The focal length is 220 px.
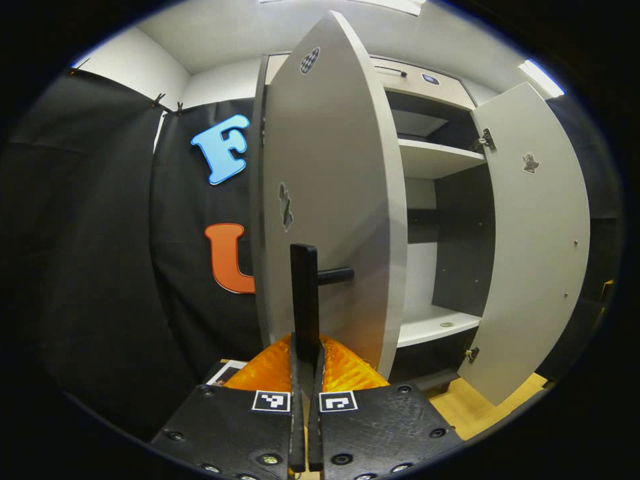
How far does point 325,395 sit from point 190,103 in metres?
1.05

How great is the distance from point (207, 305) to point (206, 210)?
0.36m

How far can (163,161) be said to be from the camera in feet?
1.86

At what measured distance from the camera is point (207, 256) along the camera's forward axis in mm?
607

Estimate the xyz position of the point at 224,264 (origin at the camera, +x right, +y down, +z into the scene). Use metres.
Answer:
(-0.297, 0.086, 0.612)

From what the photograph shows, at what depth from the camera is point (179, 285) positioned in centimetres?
59.6

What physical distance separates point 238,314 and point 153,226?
1.514ft

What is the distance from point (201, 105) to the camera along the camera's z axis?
1.872ft

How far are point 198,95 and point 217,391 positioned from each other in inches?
41.65

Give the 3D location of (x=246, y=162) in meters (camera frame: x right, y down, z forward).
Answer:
(-0.233, -0.284, 0.612)

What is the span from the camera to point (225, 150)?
59.9cm

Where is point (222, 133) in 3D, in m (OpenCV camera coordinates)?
(-0.331, -0.421, 0.596)

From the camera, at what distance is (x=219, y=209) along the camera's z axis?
1.992 ft

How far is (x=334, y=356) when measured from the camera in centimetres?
10.1

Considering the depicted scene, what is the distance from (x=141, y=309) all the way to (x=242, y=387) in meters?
0.73

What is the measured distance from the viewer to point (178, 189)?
1.914 ft

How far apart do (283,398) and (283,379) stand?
0.069 feet

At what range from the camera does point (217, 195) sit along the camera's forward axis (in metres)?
0.60
